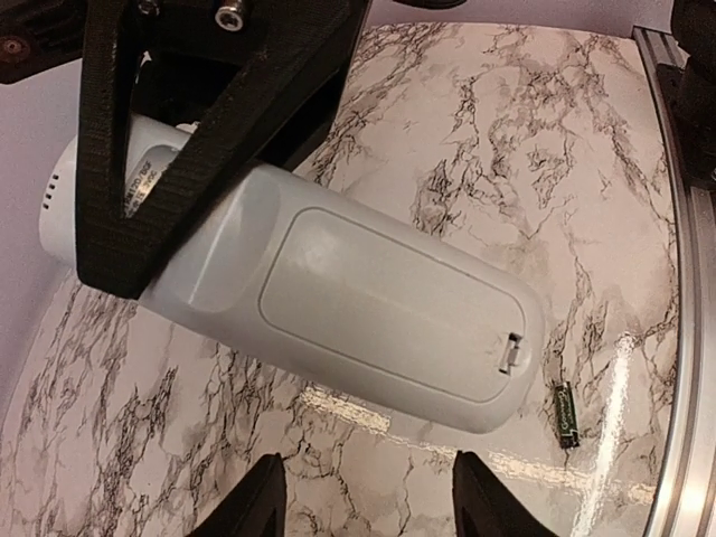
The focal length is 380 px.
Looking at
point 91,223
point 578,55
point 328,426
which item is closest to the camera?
point 91,223

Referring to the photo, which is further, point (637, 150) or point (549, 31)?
point (549, 31)

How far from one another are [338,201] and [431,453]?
192 millimetres

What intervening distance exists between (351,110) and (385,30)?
20.7 centimetres

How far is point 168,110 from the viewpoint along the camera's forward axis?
0.323 feet

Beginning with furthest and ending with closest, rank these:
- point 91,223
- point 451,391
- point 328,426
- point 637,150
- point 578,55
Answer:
point 578,55 > point 637,150 > point 328,426 > point 451,391 > point 91,223

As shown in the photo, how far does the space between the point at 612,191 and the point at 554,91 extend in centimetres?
14.7

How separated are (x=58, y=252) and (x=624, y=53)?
561mm

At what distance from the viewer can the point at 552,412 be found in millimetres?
208

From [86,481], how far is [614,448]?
459 mm

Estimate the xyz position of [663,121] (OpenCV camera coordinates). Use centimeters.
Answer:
(30.7, -15.9, 28.1)

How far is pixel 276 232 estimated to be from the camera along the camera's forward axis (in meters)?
0.078

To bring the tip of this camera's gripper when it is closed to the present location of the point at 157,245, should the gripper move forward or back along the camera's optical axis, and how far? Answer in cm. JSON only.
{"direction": "back", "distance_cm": 2.7}

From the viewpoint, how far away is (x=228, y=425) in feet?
0.870

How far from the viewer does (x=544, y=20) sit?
1.341 feet

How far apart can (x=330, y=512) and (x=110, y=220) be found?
228 millimetres

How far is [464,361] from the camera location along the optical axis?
0.083m

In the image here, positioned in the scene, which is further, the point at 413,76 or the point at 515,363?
the point at 413,76

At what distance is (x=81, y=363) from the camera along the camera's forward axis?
13.67 inches

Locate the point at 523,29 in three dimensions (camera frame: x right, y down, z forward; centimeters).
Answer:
(21.7, -33.8, 41.2)

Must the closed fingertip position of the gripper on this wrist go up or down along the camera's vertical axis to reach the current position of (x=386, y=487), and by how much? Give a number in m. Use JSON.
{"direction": "down", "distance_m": 0.081}

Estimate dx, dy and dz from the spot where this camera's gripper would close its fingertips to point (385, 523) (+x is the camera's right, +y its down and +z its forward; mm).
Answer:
(12, 103, 111)

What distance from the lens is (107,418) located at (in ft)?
0.986

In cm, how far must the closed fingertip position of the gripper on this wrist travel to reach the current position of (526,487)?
15.7

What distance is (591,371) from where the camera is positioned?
211 mm

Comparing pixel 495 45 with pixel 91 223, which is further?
pixel 495 45

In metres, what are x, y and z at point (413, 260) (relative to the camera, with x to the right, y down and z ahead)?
(0.011, -0.004, 0.084)
